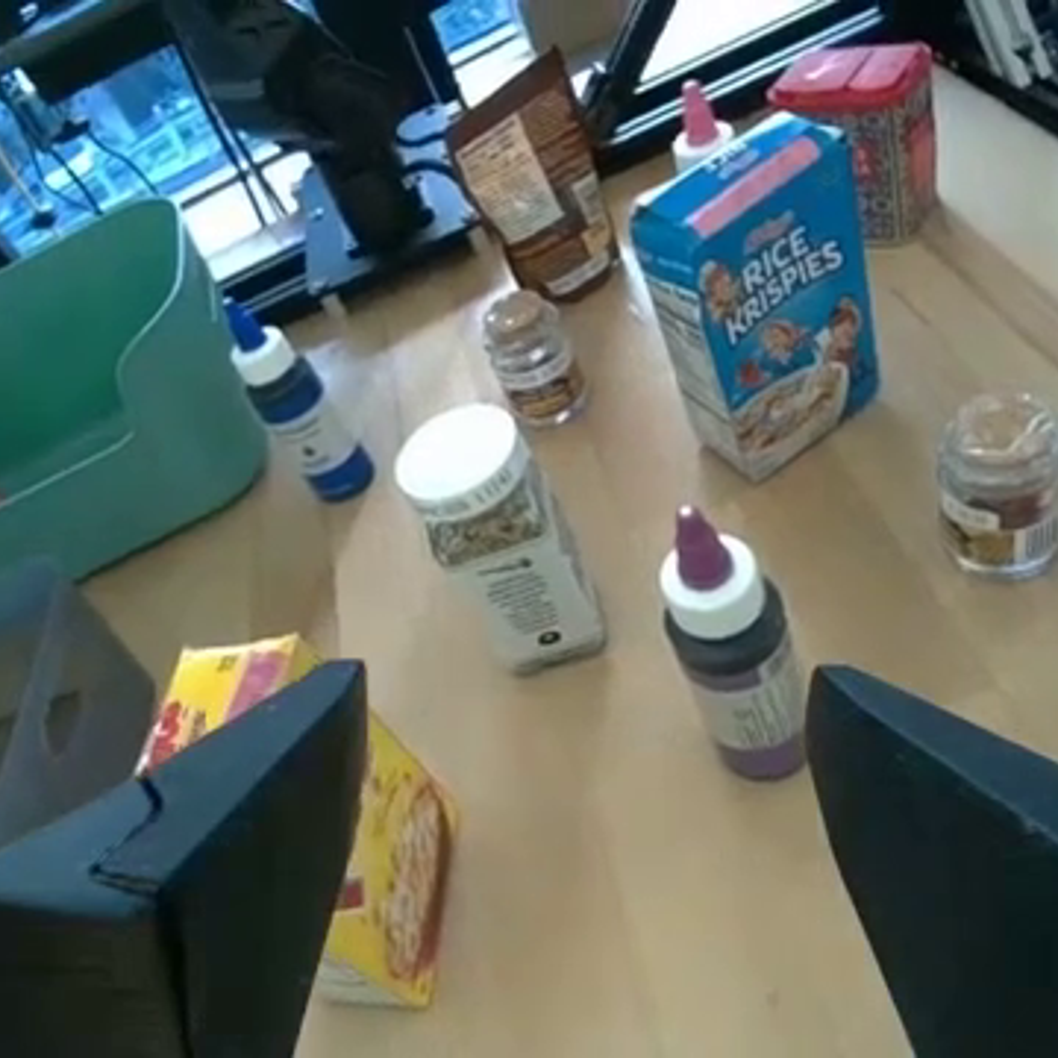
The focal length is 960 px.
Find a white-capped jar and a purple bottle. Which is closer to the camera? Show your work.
White-capped jar: at (471, 483), depth: about 31.7 cm
Purple bottle: at (727, 621), depth: about 26.7 cm
Comparison: 26.7 < 31.7
Closer: purple bottle
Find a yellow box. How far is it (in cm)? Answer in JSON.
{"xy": [386, 921], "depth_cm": 30.1}
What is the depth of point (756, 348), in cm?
36.8
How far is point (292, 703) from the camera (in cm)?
9.2
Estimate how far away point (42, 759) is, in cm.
36.4
